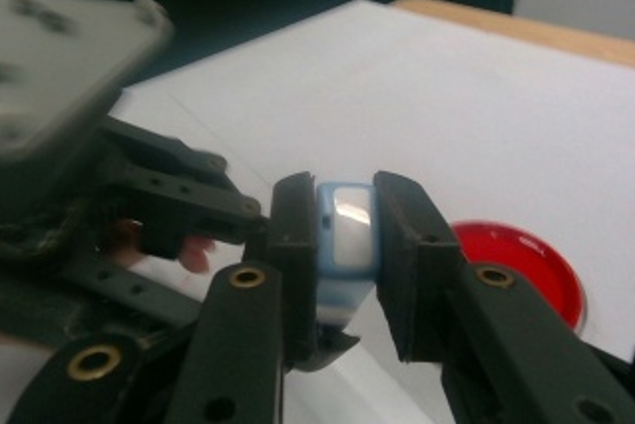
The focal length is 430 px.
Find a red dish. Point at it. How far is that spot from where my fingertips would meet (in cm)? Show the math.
Where the fingertips would meet: pixel (339, 209), depth: about 11.2 cm
Red dish: pixel (498, 243), depth: about 21.4 cm
Forward = object depth - fingertip depth = 21.4 - 11.2 = 10.2 cm
Right of the fingertips: about 8.7 cm
Down from the fingertips: about 2.3 cm
Straight-line distance = sqrt(forward^2 + right^2 + down^2) = sqrt(10.2^2 + 8.7^2 + 2.3^2) = 13.6 cm
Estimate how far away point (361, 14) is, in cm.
52.7
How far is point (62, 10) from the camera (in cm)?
9.7
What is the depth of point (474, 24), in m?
0.498
